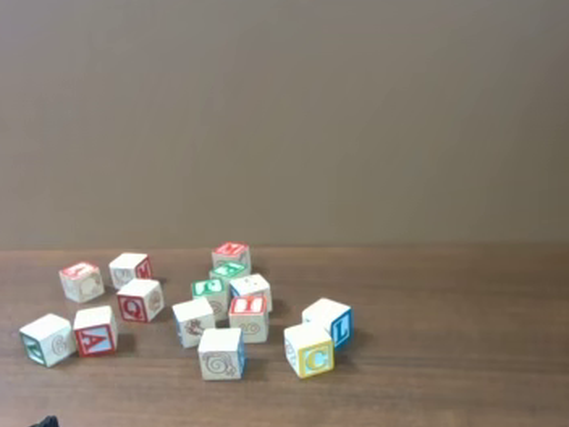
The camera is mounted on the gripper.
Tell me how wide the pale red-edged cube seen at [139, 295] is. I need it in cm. About 4.1 centimetres
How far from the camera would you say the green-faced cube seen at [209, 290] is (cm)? About 48.4 centimetres
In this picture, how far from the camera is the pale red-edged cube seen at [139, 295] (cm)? About 48.7 centimetres
